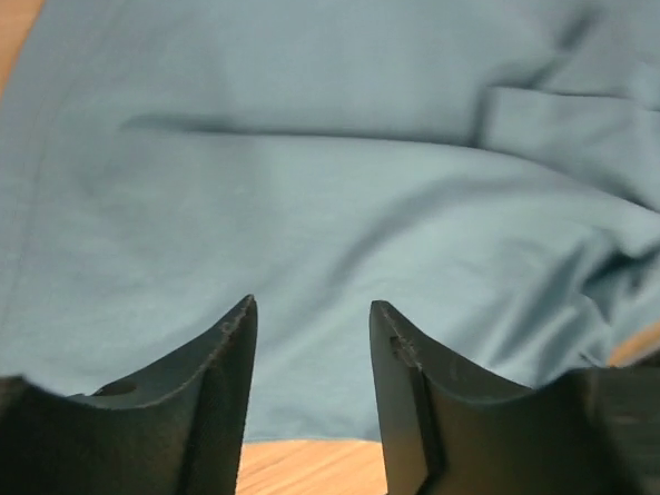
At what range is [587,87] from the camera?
11.64 inches

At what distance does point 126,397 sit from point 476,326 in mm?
303

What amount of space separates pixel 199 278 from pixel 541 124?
24.0 cm

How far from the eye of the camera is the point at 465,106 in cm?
26.4

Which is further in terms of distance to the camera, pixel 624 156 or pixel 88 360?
pixel 624 156

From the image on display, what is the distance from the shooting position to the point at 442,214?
0.284m

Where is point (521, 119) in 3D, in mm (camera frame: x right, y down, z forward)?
(124, -83, 284)

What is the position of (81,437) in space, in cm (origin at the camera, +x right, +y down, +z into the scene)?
(-2.6, 2.0, 4.5)

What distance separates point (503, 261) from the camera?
32.0cm

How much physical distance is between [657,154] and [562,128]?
10.9 centimetres

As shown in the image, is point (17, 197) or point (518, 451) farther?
point (17, 197)

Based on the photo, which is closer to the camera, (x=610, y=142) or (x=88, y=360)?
(x=88, y=360)

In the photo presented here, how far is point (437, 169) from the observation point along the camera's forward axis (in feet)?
0.890

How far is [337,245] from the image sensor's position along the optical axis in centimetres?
26.2

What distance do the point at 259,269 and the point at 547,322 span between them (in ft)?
0.828

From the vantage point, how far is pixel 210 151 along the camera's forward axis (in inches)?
8.54

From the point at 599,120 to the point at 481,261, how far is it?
0.429 feet

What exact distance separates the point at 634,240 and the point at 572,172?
112 mm

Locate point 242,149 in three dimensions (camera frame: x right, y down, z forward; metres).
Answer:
(-0.045, -0.050, 0.222)

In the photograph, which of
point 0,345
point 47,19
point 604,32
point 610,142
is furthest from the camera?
point 610,142

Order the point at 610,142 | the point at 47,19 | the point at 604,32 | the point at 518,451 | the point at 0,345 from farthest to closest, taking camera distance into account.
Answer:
1. the point at 610,142
2. the point at 604,32
3. the point at 0,345
4. the point at 47,19
5. the point at 518,451

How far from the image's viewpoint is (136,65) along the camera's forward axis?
19.3cm

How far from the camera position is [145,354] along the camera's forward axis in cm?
23.7
